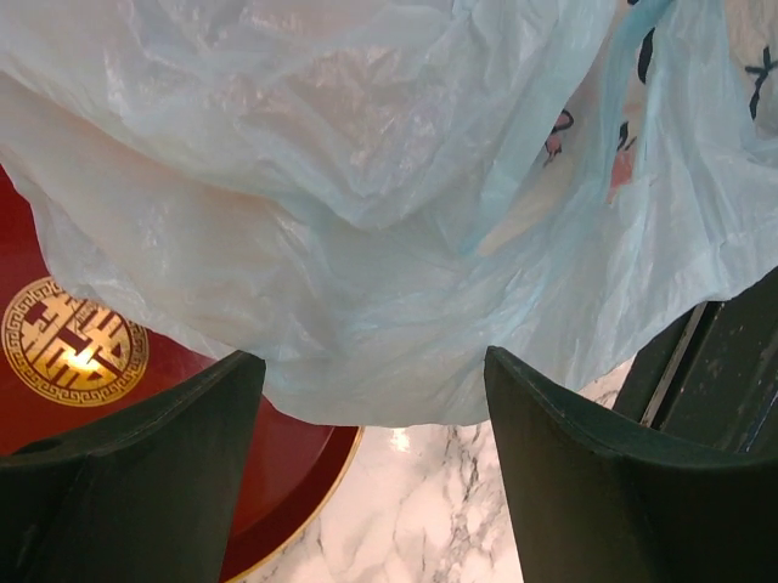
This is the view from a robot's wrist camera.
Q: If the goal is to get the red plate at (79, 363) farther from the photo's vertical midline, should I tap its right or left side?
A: right
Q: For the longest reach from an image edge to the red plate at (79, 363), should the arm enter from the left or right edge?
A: right
